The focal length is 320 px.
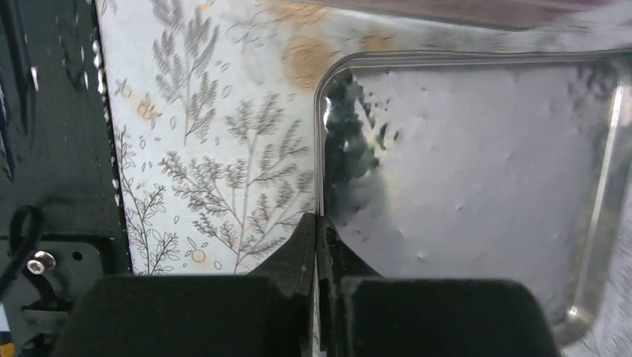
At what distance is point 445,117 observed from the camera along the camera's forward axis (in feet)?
0.594

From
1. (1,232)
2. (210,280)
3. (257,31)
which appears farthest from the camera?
(1,232)

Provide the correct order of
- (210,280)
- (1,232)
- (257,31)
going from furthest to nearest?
(1,232), (257,31), (210,280)

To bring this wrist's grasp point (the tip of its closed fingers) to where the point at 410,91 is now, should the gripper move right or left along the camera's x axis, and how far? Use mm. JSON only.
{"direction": "right", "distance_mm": 51}

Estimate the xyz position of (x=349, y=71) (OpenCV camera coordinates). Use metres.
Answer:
(0.016, -0.061, 0.176)

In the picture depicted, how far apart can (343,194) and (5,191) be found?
0.204 metres

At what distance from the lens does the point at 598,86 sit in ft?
0.591

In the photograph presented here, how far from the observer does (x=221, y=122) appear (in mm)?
186

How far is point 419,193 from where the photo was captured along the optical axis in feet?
0.630

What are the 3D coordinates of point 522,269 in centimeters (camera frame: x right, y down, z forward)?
(13.2, 5.7, 20.7)

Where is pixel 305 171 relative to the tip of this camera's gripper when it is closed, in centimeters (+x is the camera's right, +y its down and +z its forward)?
(-0.7, -2.5, 4.2)

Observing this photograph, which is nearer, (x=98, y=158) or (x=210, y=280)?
(x=210, y=280)

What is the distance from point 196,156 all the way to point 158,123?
0.028 metres

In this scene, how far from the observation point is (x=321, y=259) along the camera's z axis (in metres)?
0.095

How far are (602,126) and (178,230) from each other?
0.863 feet

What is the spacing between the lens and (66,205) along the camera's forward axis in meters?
0.197

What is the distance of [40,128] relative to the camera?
0.185m

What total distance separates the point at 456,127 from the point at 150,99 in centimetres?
17.5

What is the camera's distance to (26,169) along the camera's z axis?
0.624 ft

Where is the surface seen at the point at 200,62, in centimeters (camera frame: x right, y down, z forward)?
(-6.6, -6.6, 17.7)

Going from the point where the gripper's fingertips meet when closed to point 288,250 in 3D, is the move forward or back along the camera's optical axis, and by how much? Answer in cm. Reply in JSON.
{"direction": "back", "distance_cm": 5.1}

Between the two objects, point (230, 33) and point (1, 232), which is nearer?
point (230, 33)

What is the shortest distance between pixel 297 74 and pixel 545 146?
0.493ft

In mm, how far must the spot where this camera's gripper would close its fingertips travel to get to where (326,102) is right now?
70

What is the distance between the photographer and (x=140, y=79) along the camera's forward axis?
0.590 feet

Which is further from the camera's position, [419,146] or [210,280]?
[419,146]

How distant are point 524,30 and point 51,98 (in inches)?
10.46
